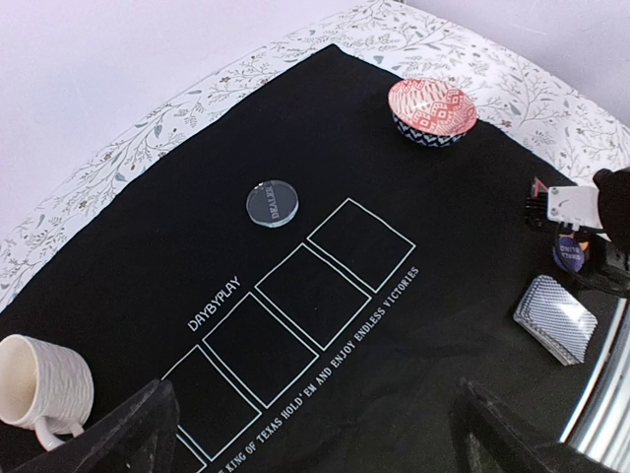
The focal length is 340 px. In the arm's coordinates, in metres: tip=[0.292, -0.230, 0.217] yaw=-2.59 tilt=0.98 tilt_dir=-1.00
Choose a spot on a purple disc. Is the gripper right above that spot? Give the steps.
Purple disc: at (572, 253)
Going straight down, the gripper lands at: (323, 408)
Offset right in the image ≈ 0.306 m
Offset up in the image ≈ 0.137 m
Image right, in the arm's axes = (cos(yaw), sin(yaw)) = (cos(-2.59), sin(-2.59)) = (-0.852, -0.524)
Image up, in the arm's axes = (-sin(yaw), cos(yaw)) = (0.524, -0.852)
Move = offset right * image right + offset up * image up = 0.306 * (-0.852, -0.524) + 0.137 * (0.524, -0.852) = (-0.189, -0.277) m
New position = tip + move = (0.292, -0.230) + (-0.189, -0.277) = (0.103, -0.507) m
Distance to move = sqrt((-0.189)^2 + (-0.277)^2) = 0.335 m
Lined up (within 0.02 m)? 0.335 >= 0.02, so no
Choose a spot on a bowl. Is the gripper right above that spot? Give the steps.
Bowl: at (434, 113)
Going straight down, the gripper lands at: (323, 408)
Offset right in the image ≈ 0.166 m
Offset up in the image ≈ 0.359 m
Image right, in the arm's axes = (cos(yaw), sin(yaw)) = (cos(-2.59), sin(-2.59)) = (-0.852, -0.524)
Image up, in the arm's axes = (-sin(yaw), cos(yaw)) = (0.524, -0.852)
Move = offset right * image right + offset up * image up = 0.166 * (-0.852, -0.524) + 0.359 * (0.524, -0.852) = (0.047, -0.393) m
New position = tip + move = (0.292, -0.230) + (0.047, -0.393) = (0.339, -0.623) m
Distance to move = sqrt(0.047^2 + (-0.393)^2) = 0.396 m
Lined up (within 0.02 m)? 0.396 >= 0.02, so no
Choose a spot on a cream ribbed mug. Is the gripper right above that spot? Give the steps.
Cream ribbed mug: at (46, 384)
Going straight down, the gripper lands at: (323, 408)
Offset right in the image ≈ -0.250 m
Offset up in the image ≈ -0.011 m (as if seen from straight overhead; perspective puts the point's pixel above the landing spot)
Image right, in the arm's axes = (cos(yaw), sin(yaw)) = (cos(-2.59), sin(-2.59)) = (-0.852, -0.524)
Image up, in the arm's axes = (-sin(yaw), cos(yaw)) = (0.524, -0.852)
Move = offset right * image right + offset up * image up = -0.250 * (-0.852, -0.524) + (-0.011) * (0.524, -0.852) = (0.207, 0.140) m
New position = tip + move = (0.292, -0.230) + (0.207, 0.140) = (0.499, -0.090) m
Distance to move = sqrt(0.207^2 + 0.140^2) = 0.250 m
Lined up (within 0.02 m)? 0.250 >= 0.02, so no
